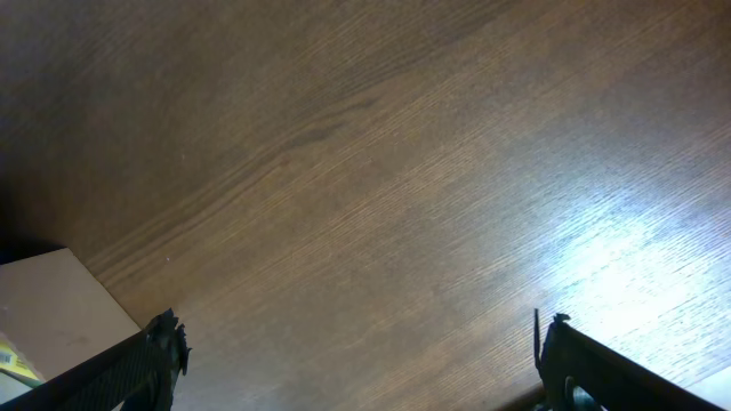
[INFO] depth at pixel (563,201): 33 cm
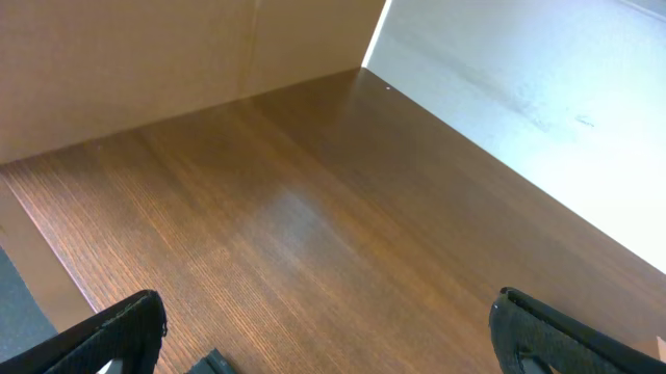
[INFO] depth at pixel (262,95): 69 cm
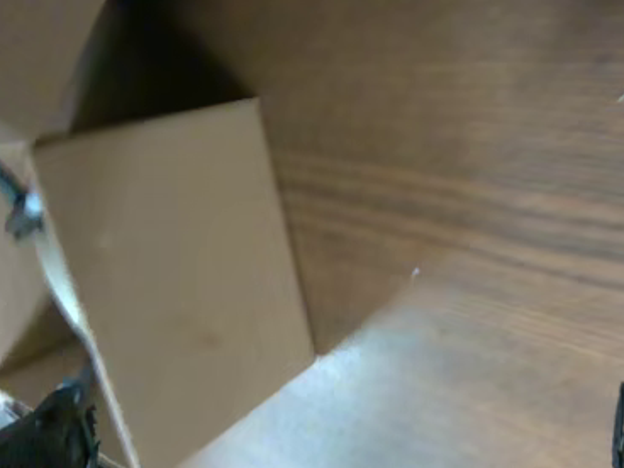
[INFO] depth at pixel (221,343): 24 cm
